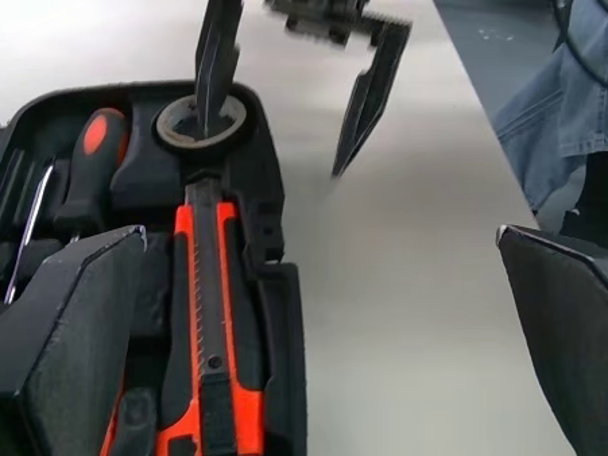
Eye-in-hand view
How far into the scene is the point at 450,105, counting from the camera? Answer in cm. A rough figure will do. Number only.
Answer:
34
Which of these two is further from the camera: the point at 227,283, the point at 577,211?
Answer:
point at 577,211
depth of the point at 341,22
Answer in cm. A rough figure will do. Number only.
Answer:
24
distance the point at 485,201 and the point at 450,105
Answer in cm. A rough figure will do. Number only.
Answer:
8
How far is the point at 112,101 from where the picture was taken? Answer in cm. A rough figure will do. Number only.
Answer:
30
